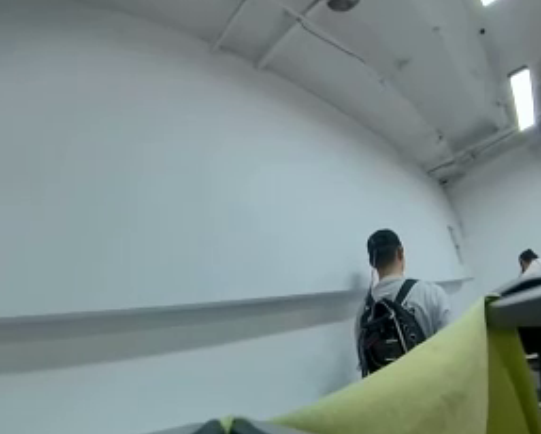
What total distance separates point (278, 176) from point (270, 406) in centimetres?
110.1

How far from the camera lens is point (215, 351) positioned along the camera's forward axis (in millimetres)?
990

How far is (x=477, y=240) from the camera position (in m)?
3.99

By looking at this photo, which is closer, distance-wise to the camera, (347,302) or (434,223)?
(347,302)

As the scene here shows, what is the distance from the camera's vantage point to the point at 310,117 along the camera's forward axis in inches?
82.18

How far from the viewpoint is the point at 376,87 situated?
2.48 metres

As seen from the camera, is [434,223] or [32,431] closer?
[32,431]

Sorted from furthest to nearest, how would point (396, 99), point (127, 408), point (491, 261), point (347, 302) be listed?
point (491, 261) → point (396, 99) → point (347, 302) → point (127, 408)

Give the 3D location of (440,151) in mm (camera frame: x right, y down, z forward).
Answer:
(2204, -915, 3611)

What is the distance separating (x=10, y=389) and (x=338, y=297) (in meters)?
1.60

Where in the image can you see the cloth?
(434, 402)

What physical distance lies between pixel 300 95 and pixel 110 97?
58.37 inches

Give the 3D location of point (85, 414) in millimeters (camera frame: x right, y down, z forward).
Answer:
(-555, 576, 608)

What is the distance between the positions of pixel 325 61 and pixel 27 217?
2188mm

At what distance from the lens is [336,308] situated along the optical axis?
1.57 meters

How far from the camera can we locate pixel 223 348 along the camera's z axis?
3.345 ft

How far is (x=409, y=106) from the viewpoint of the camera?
2610mm

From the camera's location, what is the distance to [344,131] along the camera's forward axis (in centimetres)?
241.4
